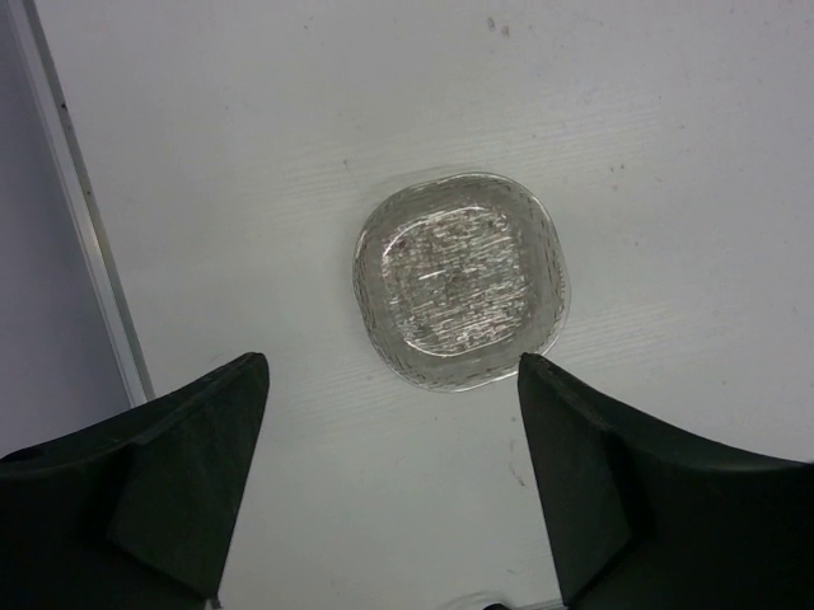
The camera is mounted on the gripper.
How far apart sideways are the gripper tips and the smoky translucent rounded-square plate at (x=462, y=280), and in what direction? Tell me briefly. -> Probably 1.7 inches to the right.
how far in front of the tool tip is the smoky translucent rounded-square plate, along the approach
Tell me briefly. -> 6.6 inches.
